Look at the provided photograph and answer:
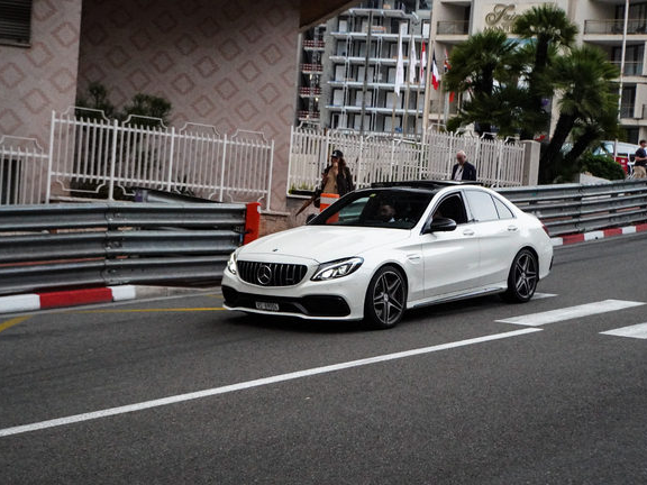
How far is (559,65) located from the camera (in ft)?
96.5

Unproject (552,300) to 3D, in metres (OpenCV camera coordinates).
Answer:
(2.87, 0.73, 11.81)

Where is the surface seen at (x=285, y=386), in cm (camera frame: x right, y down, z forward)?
(-28, 105, 686)

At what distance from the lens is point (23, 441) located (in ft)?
17.6

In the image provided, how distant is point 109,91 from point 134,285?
10.4m

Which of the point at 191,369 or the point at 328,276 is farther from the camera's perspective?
the point at 328,276

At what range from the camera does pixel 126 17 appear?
831 inches

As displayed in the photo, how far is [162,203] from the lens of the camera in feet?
41.1

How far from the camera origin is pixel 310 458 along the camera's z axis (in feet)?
17.0

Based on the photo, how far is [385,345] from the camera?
8582mm

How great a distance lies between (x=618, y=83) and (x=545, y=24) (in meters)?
3.04

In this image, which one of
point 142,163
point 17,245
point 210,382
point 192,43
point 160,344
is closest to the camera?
point 210,382

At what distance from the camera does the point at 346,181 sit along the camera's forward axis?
16.2m

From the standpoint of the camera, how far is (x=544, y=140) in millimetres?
31263

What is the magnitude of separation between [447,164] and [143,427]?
1800 cm

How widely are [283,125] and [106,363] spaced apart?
48.0 ft

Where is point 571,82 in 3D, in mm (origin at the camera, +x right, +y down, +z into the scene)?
(7676, -4961, 29156)

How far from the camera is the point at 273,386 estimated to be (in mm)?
6849

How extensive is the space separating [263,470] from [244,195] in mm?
14924

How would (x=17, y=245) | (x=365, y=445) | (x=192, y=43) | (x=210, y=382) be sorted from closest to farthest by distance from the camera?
(x=365, y=445)
(x=210, y=382)
(x=17, y=245)
(x=192, y=43)

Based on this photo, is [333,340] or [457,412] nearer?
[457,412]

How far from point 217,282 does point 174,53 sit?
32.3 ft

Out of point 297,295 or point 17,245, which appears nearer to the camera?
point 297,295
